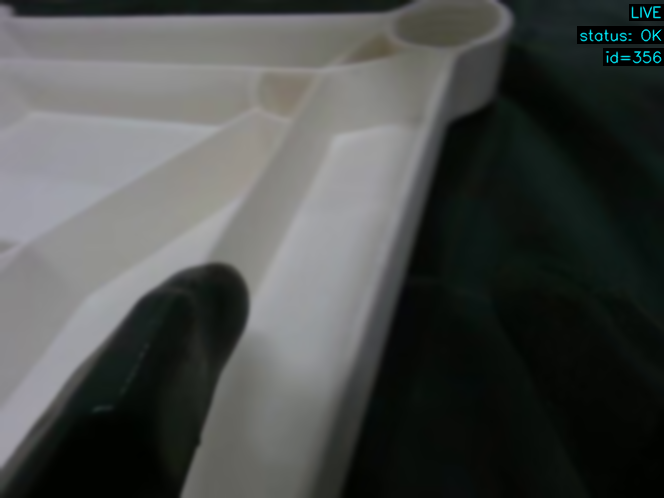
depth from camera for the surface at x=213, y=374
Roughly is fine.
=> ~80 mm
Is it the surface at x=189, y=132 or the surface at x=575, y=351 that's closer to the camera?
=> the surface at x=575, y=351
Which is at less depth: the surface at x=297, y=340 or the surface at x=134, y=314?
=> the surface at x=134, y=314
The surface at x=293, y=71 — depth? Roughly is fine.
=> ~184 mm
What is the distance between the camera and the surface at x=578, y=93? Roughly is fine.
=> ~217 mm
